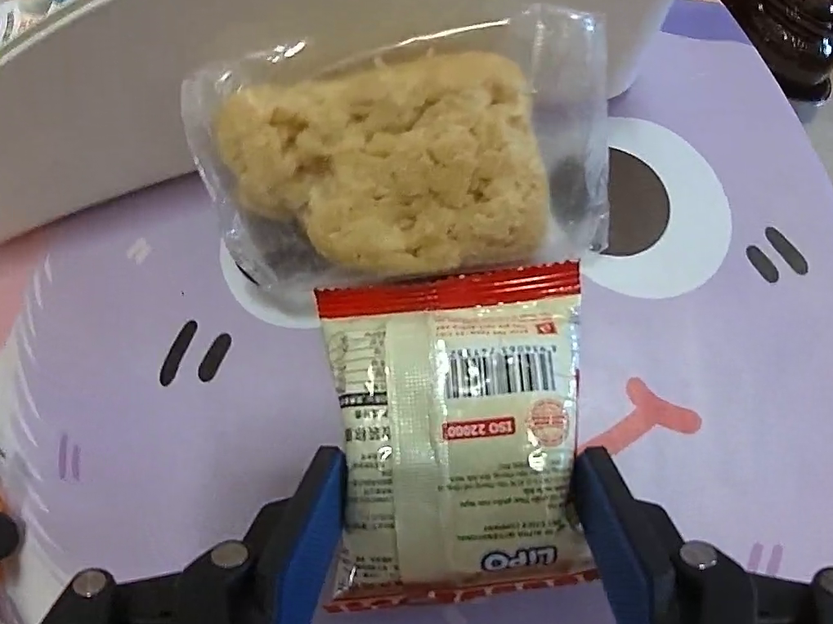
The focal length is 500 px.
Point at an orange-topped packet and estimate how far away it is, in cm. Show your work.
Position in the image: (455, 375)
Edge pixels: (344, 440), (576, 430)
Apparent size = sqrt((576 - 344)^2 + (440 - 430)^2) = 232 px
Physical size: about 5.3 cm
Depth = focal length * physical size / apparent size = 500 * 5.3 / 232 = 11.4 cm
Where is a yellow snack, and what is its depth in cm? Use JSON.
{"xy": [405, 168], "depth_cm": 10.9}
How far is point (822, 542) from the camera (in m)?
0.111
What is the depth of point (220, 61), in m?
0.102
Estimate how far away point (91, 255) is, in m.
0.148
